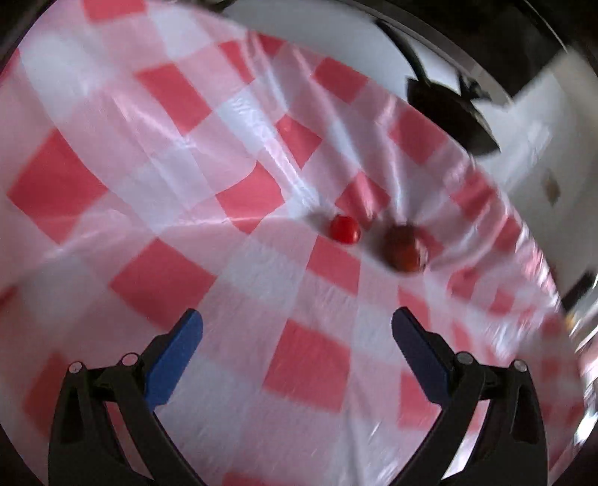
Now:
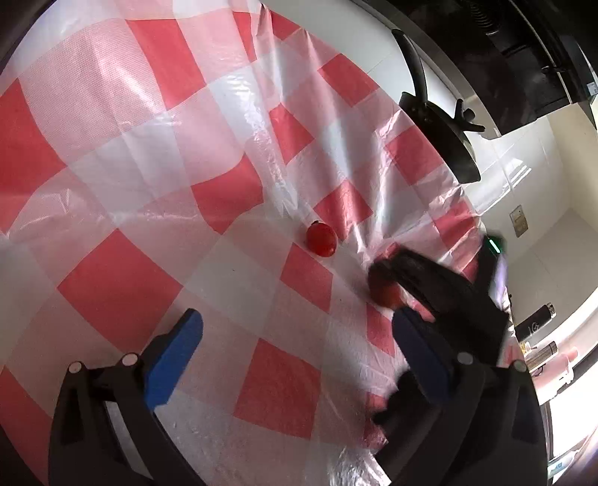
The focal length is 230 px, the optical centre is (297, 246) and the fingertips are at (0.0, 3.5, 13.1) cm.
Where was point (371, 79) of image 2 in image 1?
[361, 75]
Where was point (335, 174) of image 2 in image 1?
[348, 168]
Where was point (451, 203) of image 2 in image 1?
[466, 178]
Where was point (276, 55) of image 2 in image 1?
[271, 71]
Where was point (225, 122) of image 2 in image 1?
[235, 138]
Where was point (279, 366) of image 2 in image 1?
[306, 343]
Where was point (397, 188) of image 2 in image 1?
[409, 172]
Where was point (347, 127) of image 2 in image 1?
[349, 124]
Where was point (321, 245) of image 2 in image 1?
[344, 235]
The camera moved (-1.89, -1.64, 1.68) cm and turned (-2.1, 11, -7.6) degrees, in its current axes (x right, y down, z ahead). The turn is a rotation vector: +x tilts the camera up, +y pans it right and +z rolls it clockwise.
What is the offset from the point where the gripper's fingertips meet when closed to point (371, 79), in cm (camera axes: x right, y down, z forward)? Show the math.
In image 1: (361, 75)
Lens distortion: too large to triangulate
Depth ≈ 18.3 cm
Right of the camera ≈ 7.6 cm
Down from the camera ≈ -17.2 cm
From the fingertips = (right, down, depth) - fingertips = (7.6, -17.2, 18.3) - (0.0, 3.5, 13.1) = (7.6, -20.7, 5.2) cm
Between the fingers? no
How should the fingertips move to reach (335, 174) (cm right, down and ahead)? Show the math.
In image 1: (348, 168)
Lens distortion: too large to triangulate
Depth ≈ 24.1 cm
Right of the camera ≈ 4.1 cm
Down from the camera ≈ -7.9 cm
From the fingertips = (right, down, depth) - fingertips = (4.1, -7.9, 24.1) - (0.0, 3.5, 13.1) = (4.1, -11.4, 11.0) cm
Between the fingers? no
